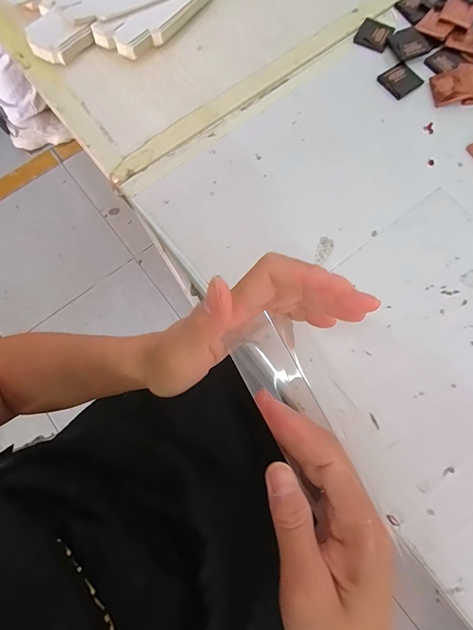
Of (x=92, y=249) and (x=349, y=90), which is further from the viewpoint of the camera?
(x=92, y=249)

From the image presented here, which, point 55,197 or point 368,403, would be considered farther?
point 55,197

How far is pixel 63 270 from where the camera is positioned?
119.6 cm

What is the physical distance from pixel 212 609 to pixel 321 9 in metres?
0.66

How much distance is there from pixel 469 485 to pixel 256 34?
1.565 feet

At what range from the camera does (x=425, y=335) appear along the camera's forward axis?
0.967ft

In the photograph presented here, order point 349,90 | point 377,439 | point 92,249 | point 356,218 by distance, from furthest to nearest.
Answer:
point 92,249 → point 349,90 → point 356,218 → point 377,439

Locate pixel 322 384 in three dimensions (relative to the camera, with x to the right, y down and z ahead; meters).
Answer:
(0.069, 0.056, 0.286)

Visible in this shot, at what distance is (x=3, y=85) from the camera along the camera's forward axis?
1093mm

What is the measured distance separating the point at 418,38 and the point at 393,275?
0.881ft

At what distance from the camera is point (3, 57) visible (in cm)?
101.2

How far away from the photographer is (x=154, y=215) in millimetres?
332

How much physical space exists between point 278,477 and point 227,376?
0.29 meters

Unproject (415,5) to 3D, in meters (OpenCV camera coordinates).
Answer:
(0.195, -0.337, 0.389)

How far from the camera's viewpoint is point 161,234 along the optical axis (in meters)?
0.33

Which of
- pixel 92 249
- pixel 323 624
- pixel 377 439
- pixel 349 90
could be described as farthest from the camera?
pixel 92 249

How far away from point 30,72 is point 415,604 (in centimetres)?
126.2

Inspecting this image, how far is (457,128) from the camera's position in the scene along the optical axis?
0.35 metres

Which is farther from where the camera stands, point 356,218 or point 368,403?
point 356,218

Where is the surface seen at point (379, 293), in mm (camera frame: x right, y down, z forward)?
(123, -18, 306)

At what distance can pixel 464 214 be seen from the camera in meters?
0.32

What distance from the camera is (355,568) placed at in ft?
0.56

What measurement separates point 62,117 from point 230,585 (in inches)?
20.32
